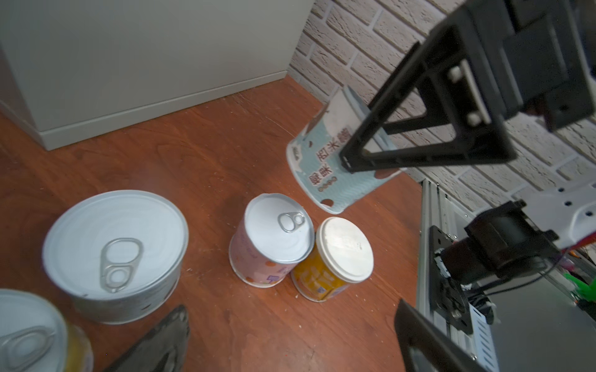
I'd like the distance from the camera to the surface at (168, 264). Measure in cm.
About 14.6 cm.
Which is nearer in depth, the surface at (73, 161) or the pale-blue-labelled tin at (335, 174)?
The pale-blue-labelled tin at (335, 174).
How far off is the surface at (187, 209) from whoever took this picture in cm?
About 24.0 cm.
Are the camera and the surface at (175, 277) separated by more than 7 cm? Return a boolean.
True
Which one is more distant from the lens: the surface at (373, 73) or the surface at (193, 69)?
The surface at (373, 73).
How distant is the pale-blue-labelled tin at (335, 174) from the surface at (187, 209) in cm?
About 17.9 cm.
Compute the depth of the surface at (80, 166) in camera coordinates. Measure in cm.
About 21.5 cm.
